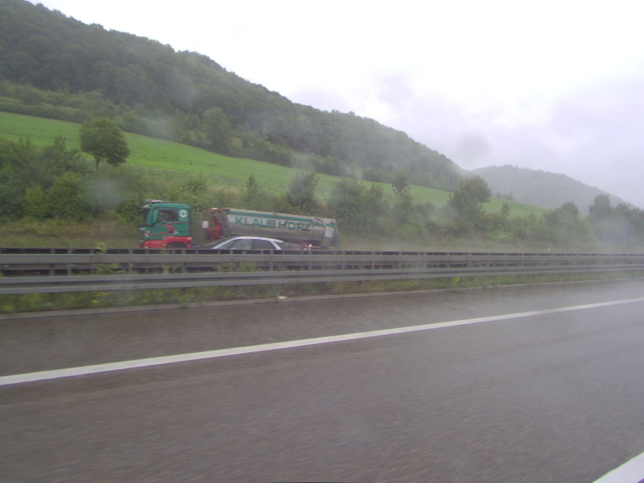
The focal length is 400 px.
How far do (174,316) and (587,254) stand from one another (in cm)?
2021

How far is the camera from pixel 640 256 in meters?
27.8

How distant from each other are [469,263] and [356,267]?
5694 mm

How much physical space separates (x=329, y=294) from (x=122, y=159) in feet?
107

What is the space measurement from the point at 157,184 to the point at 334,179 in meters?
21.7

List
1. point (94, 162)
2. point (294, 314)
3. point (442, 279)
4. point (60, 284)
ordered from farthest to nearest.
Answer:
point (94, 162)
point (442, 279)
point (294, 314)
point (60, 284)

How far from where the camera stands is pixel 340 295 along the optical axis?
1150 cm

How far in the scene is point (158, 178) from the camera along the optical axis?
33.2 meters

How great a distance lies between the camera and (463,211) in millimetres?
55234

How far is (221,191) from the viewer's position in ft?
118

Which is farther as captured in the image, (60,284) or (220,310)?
(220,310)

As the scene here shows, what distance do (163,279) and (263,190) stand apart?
1166 inches

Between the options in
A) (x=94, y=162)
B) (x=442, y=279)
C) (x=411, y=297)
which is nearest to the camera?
(x=411, y=297)

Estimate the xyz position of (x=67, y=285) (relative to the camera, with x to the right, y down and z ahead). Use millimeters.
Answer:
(-5145, 855, 7912)

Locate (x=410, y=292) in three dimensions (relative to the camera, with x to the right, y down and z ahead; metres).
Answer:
(2.85, 1.58, 12.75)

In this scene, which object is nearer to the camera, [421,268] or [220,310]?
[220,310]

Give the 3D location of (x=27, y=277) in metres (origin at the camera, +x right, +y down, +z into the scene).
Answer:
(-5.71, 0.68, 7.56)

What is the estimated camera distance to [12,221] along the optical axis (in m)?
26.1

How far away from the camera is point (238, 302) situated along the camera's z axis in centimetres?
985

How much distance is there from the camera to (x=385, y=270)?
1243cm

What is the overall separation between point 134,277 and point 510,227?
59055mm

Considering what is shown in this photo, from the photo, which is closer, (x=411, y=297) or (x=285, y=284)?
(x=285, y=284)

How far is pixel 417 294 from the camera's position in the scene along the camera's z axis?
1316 cm
